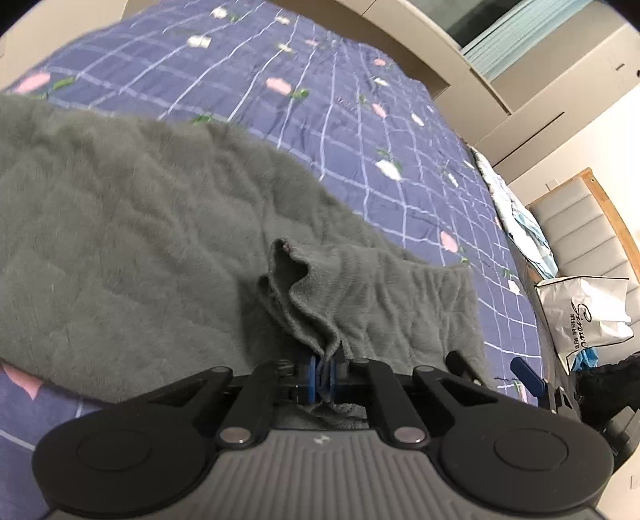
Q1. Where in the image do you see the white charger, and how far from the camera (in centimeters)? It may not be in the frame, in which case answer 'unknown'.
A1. unknown

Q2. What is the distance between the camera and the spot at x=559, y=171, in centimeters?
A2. 155.2

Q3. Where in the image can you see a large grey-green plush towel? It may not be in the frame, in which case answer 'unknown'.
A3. x=132, y=224

